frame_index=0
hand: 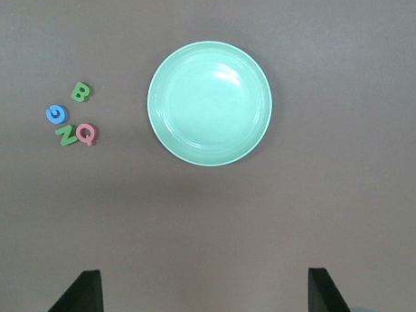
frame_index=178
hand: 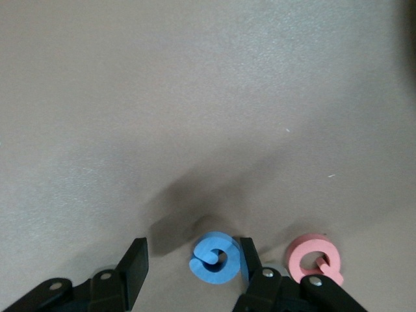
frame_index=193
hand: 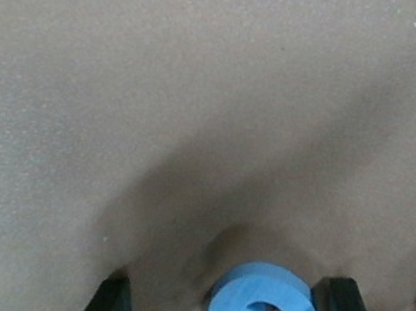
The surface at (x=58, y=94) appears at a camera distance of 15 centimetres.
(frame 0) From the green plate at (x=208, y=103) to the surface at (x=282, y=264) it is 32 centimetres.
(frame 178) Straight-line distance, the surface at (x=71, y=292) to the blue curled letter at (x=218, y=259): 8 centimetres.
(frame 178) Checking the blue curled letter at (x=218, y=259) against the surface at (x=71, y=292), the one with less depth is the surface at (x=71, y=292).
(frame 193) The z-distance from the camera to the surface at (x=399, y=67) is 14 centimetres.
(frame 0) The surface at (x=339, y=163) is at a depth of 58 centimetres.
